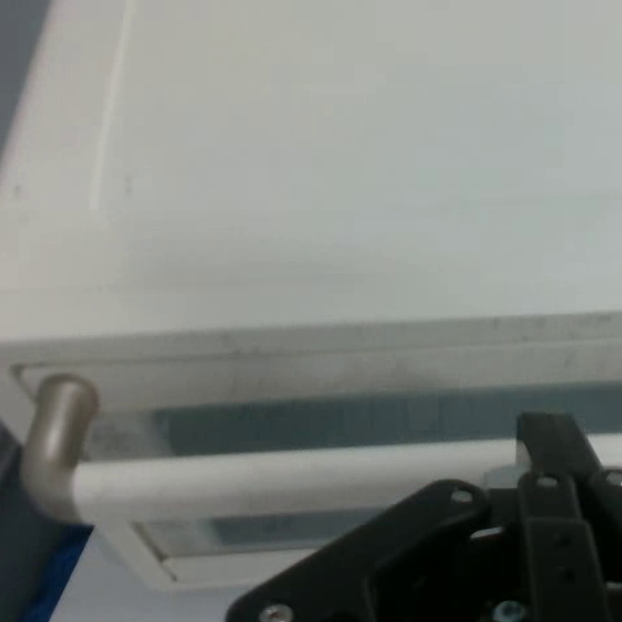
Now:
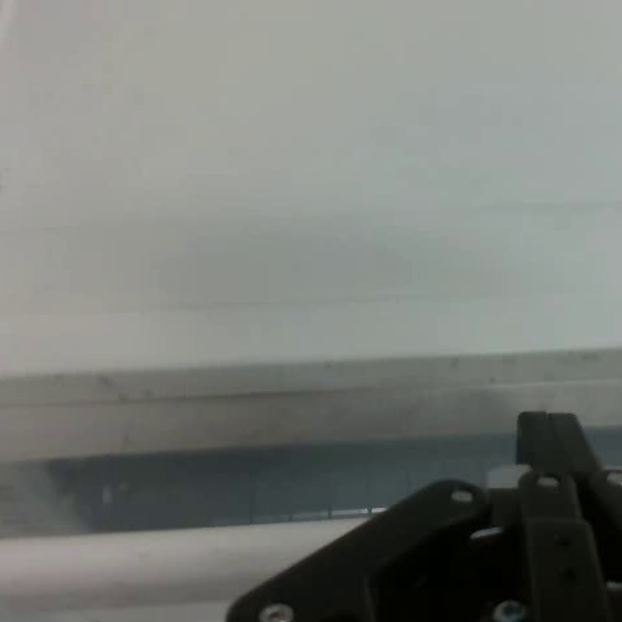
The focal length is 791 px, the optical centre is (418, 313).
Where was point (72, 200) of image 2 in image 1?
[190, 194]
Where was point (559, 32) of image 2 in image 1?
[583, 52]
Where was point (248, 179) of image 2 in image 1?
[329, 176]
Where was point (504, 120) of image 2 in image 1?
[538, 125]
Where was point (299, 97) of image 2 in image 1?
[367, 109]
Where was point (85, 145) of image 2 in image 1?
[196, 150]
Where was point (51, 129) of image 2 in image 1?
[167, 137]
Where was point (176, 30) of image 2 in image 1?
[262, 55]
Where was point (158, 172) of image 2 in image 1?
[256, 171]
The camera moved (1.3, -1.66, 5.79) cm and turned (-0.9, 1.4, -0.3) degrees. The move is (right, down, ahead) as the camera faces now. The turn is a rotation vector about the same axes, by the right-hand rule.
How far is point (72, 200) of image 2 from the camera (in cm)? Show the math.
Match in image 1: (190, 194)
Lens distortion: small
Without the rotation = (190, 194) rotated by (0.9, -1.4, 0.3) degrees = (169, 179)
Parallax in x = 169 - 72 = 97 px
Pixels from centre = 169 - 418 = -249 px
Depth = (focal length * move right - pixels from centre * move ahead) / parallax = (791 * 1.3 - (-249) * 5.79) / 97 = (1028.3 - (-1441.71)) / 97 = 2470.01 / 97 = 25.5 cm
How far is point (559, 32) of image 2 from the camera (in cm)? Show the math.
Match in image 1: (583, 52)
Lens distortion: small
Without the rotation = (583, 52) rotated by (0.9, -1.4, 0.3) degrees = (565, 40)
Parallax in y = 40 - 32 = 8 px, too small to triangulate
Depth by eye ≈ 31.4 cm
